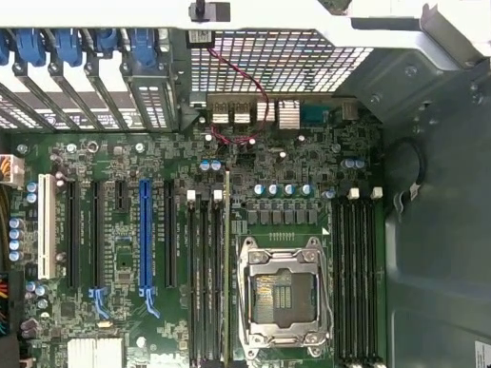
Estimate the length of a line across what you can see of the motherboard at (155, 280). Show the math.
Actual span ≈ 30.3 cm
Opposite edges: (26, 287), (383, 270)
Span in the image = √((383 - 26)² + (287 - 270)²) = 357 px
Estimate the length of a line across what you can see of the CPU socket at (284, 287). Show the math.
Actual span ≈ 8.3 cm
Opposite edges: (283, 248), (286, 346)
Span in the image = √((286 - 283)² + (346 - 248)²) = 98 px
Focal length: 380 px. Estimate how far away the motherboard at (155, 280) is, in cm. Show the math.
Distance = focal length × actual span / span in the image = 380 × 30.3 / 357 = 32.3 cm
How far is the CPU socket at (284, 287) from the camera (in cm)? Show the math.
Distance = focal length × actual span / span in the image = 380 × 8.3 / 98 = 32.2 cm
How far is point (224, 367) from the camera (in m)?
0.13
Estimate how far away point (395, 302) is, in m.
0.31
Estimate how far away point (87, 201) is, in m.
0.32
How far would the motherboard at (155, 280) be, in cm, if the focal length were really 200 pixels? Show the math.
Distance = focal length × actual span / span in the image = 200 × 30.3 / 357 = 17.0 cm
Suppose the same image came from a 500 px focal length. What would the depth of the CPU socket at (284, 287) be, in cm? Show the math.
Distance = focal length × actual span / span in the image = 500 × 8.3 / 98 = 42.3 cm
